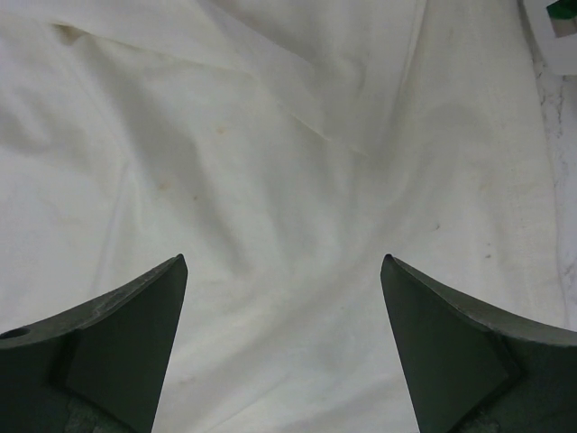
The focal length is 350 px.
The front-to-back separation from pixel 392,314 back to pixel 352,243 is 3.3in.
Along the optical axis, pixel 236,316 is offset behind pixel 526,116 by 2.3in.
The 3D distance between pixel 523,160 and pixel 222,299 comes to 8.0in.
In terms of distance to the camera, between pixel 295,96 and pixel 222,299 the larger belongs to pixel 222,299.
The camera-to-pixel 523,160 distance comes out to 7.6in.
